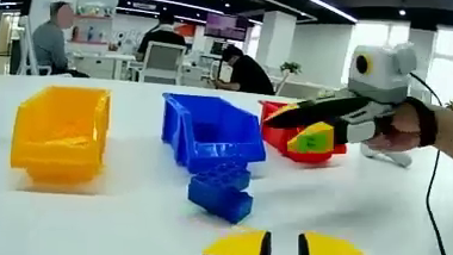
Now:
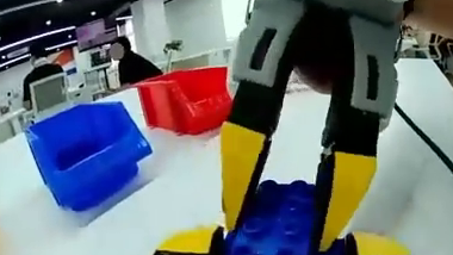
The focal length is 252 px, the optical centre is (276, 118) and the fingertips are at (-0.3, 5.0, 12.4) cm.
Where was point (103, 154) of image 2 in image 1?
[229, 146]
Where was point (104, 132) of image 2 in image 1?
[231, 128]
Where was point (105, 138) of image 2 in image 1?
[230, 133]
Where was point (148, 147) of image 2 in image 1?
[264, 157]
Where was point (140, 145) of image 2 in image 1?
[258, 154]
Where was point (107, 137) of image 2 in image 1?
[234, 134]
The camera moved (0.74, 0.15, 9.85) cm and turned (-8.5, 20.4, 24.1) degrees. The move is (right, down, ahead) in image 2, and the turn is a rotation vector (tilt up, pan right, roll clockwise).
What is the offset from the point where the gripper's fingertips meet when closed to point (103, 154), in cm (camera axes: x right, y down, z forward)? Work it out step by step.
Same point in image 1: (229, 146)
Lens distortion: too large to triangulate
Depth ≈ 19.0 cm
Right of the camera ≈ -15.9 cm
Down from the camera ≈ 3.3 cm
From the fingertips = (right, down, depth) - fingertips = (-15.9, 3.3, 19.0) - (-0.3, 5.0, 12.4) = (-15.6, -1.7, 6.6) cm
Would the fingertips close on that exact spot? no
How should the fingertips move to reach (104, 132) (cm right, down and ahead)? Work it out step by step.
Same point in image 1: (231, 128)
Lens distortion: too large to triangulate
Depth ≈ 26.7 cm
Right of the camera ≈ -22.0 cm
Down from the camera ≈ 1.9 cm
From the fingertips = (right, down, depth) - fingertips = (-22.0, 1.9, 26.7) - (-0.3, 5.0, 12.4) = (-21.7, -3.1, 14.3) cm
Would the fingertips close on that exact spot? no
